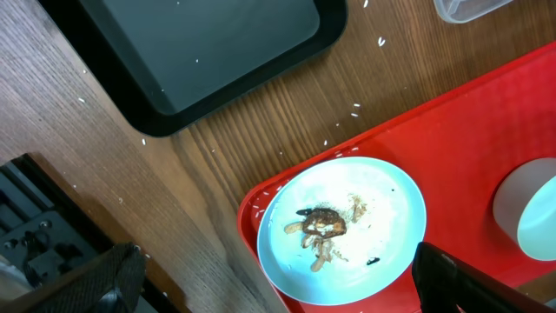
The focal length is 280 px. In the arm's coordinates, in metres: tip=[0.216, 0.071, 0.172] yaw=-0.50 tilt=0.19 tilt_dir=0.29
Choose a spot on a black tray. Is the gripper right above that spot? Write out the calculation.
Black tray: pixel (159, 109)
Going straight down, the gripper lands at: (251, 130)
Offset right in the picture ≈ -0.081 m
Offset up in the picture ≈ 0.022 m
Picture right, in the arm's axes = (cos(yaw), sin(yaw)) = (cos(-0.50), sin(-0.50)) = (0.878, -0.479)
Picture up, in the arm's axes = (-sin(yaw), cos(yaw)) = (0.479, 0.878)
Move = offset right · picture right + offset up · picture up = -0.081 · (0.878, -0.479) + 0.022 · (0.479, 0.878) = (-0.061, 0.058) m
Goal = tip + move = (0.216, 0.071) + (-0.061, 0.058) = (0.155, 0.129) m
Distance to move = √((-0.061)² + 0.058²) = 0.084 m
Lined up (within 0.02 m)? 0.084 ≥ 0.02, so no
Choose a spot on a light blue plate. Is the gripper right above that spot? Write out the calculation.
Light blue plate: pixel (342, 283)
Going straight down, the gripper lands at: (251, 130)
Offset right in the picture ≈ 0.103 m
Offset up in the picture ≈ -0.187 m
Picture right, in the arm's axes = (cos(yaw), sin(yaw)) = (cos(-0.50), sin(-0.50)) = (0.878, -0.479)
Picture up, in the arm's axes = (-sin(yaw), cos(yaw)) = (0.479, 0.878)
Move = offset right · picture right + offset up · picture up = 0.103 · (0.878, -0.479) + (-0.187) · (0.479, 0.878) = (0.001, -0.214) m
Goal = tip + move = (0.216, 0.071) + (0.001, -0.214) = (0.217, -0.143) m
Distance to move = √(0.001² + (-0.214)²) = 0.214 m
Lined up (within 0.02 m)? 0.214 ≥ 0.02, so no
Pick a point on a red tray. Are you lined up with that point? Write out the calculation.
Red tray: pixel (479, 130)
Going straight down, the gripper lands at: (251, 130)
Offset right in the picture ≈ 0.244 m
Offset up in the picture ≈ -0.005 m
Picture right, in the arm's axes = (cos(yaw), sin(yaw)) = (cos(-0.50), sin(-0.50)) = (0.878, -0.479)
Picture up, in the arm's axes = (-sin(yaw), cos(yaw)) = (0.479, 0.878)
Move = offset right · picture right + offset up · picture up = 0.244 · (0.878, -0.479) + (-0.005) · (0.479, 0.878) = (0.212, -0.121) m
Goal = tip + move = (0.216, 0.071) + (0.212, -0.121) = (0.428, -0.050) m
Distance to move = √(0.212² + (-0.121)²) = 0.244 m
Lined up (within 0.02 m)? 0.244 ≥ 0.02, so no
